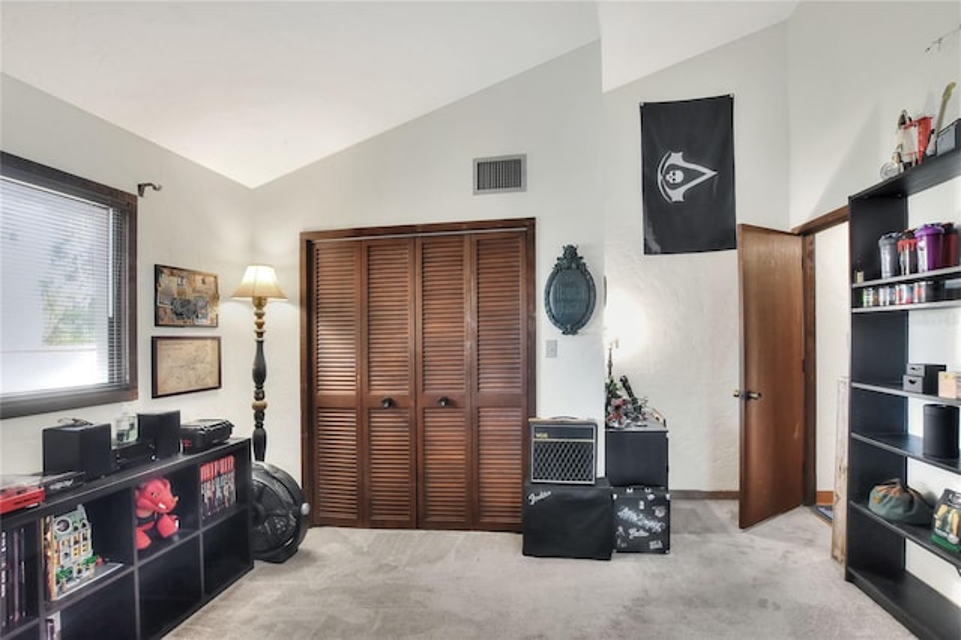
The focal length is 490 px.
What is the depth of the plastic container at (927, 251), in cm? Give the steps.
Edges: (928, 224), (932, 270)
Actual size ≈ 20.2 cm
Size in pixels = √((932 - 928)² + (270 - 224)²) = 46 px
Distance from the camera = focal length × actual size / size in pixels = 490 × 20.2 / 46 = 215.2 cm
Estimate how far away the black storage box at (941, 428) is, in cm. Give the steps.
Edges: (941, 404), (941, 460)
Actual size ≈ 24.4 cm
Size in pixels = 460 - 404 = 56 px
Distance from the camera = focal length × actual size / size in pixels = 490 × 24.4 / 56 = 213.5 cm
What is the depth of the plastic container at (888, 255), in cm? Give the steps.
Edges: (888, 232), (888, 278)
Actual size ≈ 21.8 cm
Size in pixels = 278 - 232 = 46 px
Distance from the camera = focal length × actual size / size in pixels = 490 × 21.8 / 46 = 232.2 cm
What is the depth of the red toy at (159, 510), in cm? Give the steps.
Edges: (147, 480), (149, 547)
Actual size ≈ 29.9 cm
Size in pixels = √((149 - 147)² + (547 - 480)²) = 67 px
Distance from the camera = focal length × actual size / size in pixels = 490 × 29.9 / 67 = 218.7 cm
